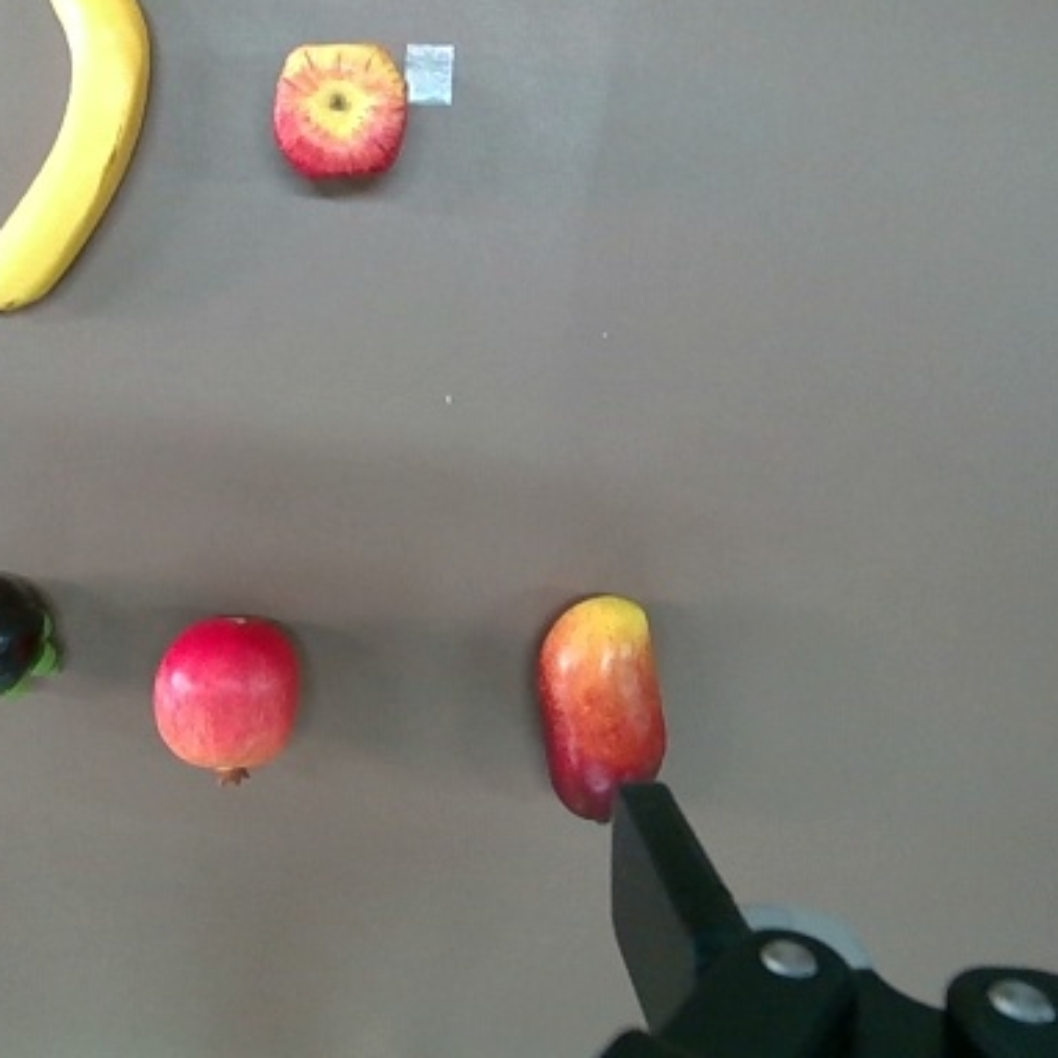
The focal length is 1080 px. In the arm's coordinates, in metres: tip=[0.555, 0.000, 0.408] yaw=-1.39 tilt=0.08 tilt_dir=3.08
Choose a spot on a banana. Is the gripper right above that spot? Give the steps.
Banana: pixel (45, 234)
Spot straight below the gripper: (368, 390)
Offset right in the image ~ -0.156 m
Offset up in the image ~ 0.086 m
Image right, in the arm's axes = (cos(yaw), sin(yaw)) = (cos(-1.39), sin(-1.39)) = (0.180, -0.984)
Image up, in the arm's axes = (-sin(yaw), cos(yaw)) = (0.984, 0.180)
Move = offset right * image right + offset up * image up = -0.156 * (0.180, -0.984) + 0.086 * (0.984, 0.180) = (0.057, 0.169) m
Goal = tip + move = (0.555, 0.000) + (0.057, 0.169) = (0.612, 0.169) m
Length of the move = sqrt(0.057**2 + 0.169**2) = 0.178 m
Lined up (within 0.02 m)? 0.178 >= 0.02, so no
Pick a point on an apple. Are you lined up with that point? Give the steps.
Apple: pixel (342, 90)
Spot straight below the gripper: (368, 390)
Offset right in the image ~ -0.007 m
Offset up in the image ~ 0.150 m
Image right, in the arm's axes = (cos(yaw), sin(yaw)) = (cos(-1.39), sin(-1.39)) = (0.180, -0.984)
Image up, in the arm's axes = (-sin(yaw), cos(yaw)) = (0.984, 0.180)
Move = offset right * image right + offset up * image up = -0.007 * (0.180, -0.984) + 0.150 * (0.984, 0.180) = (0.146, 0.034) m
Goal = tip + move = (0.555, 0.000) + (0.146, 0.034) = (0.701, 0.034) m
Length of the move = sqrt(0.146**2 + 0.034**2) = 0.150 m
Lined up (within 0.02 m)? 0.150 >= 0.02, so no
